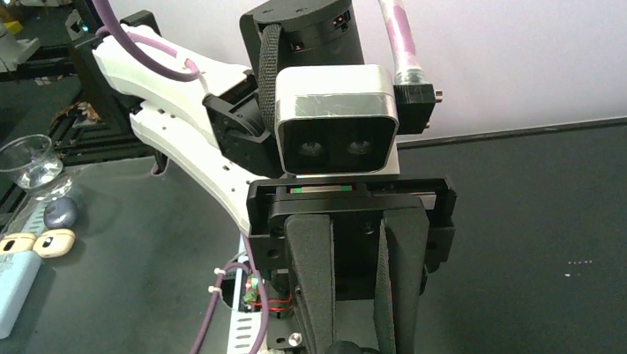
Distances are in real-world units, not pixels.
[request] Tell me the distance between the point at (400, 210) and the point at (614, 18).
[reply] Approx. 68.3 cm
[request] Which one's further back, the point at (378, 195) or the point at (138, 165)?
[reply] The point at (138, 165)
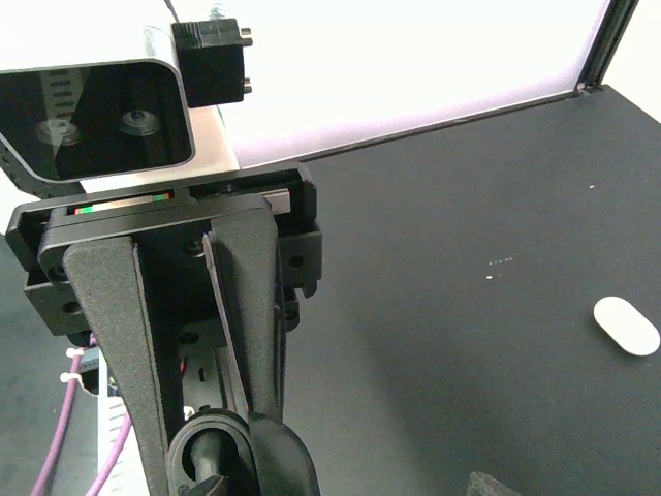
[request] Tell me the distance between the point at (274, 182) and the point at (23, 327).
[reply] Approx. 48.3 cm
[request] Which one's further back, the point at (274, 182) or the point at (312, 355)?
[reply] The point at (312, 355)
